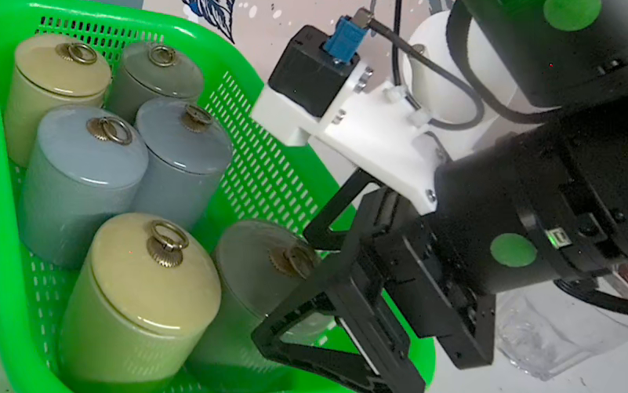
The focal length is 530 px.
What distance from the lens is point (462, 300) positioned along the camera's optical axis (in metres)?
0.27

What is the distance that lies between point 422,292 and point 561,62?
0.316ft

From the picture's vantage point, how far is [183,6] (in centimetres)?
61.0

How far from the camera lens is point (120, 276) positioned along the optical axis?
0.878 ft

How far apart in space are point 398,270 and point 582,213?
6.7 cm

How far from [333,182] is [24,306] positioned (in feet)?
0.85

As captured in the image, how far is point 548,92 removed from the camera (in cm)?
23.3

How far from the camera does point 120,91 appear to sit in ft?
1.42

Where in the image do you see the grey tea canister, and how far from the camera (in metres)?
(250, 280), 0.326 metres

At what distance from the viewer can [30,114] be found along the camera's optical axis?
0.36m

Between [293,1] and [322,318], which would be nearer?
[322,318]

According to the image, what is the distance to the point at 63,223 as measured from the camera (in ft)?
1.08

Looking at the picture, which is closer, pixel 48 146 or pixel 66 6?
pixel 48 146

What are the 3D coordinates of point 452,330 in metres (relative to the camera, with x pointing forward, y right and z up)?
(0.256, 0.051, -0.049)

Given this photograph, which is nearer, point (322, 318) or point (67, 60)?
point (322, 318)

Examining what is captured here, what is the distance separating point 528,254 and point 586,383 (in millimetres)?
408

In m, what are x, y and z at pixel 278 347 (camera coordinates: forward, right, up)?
(0.291, -0.021, -0.071)

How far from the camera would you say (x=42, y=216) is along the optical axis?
32.9cm
